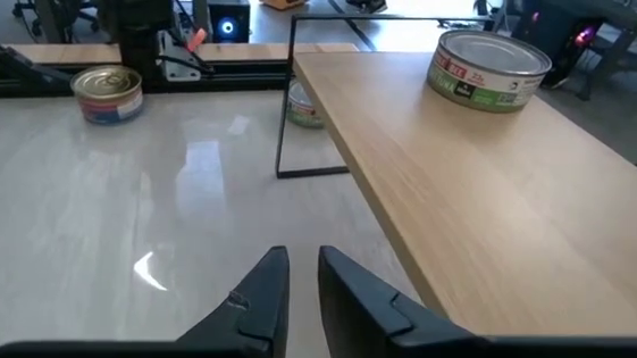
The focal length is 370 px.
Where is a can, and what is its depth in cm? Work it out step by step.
Location: (487, 69)
Opposite edges: (434, 55), (537, 86)
Size in pixels = √((537 − 434)² + (86 − 55)²) = 108 px
Actual size ≈ 7.7 cm
Depth = focal length × actual size ÷ size in pixels = 370 × 7.7 ÷ 108 = 26.4 cm
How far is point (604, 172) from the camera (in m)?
0.247
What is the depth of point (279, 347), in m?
0.071
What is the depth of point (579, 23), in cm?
226.5
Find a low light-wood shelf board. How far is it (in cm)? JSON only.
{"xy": [502, 197], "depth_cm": 22.5}
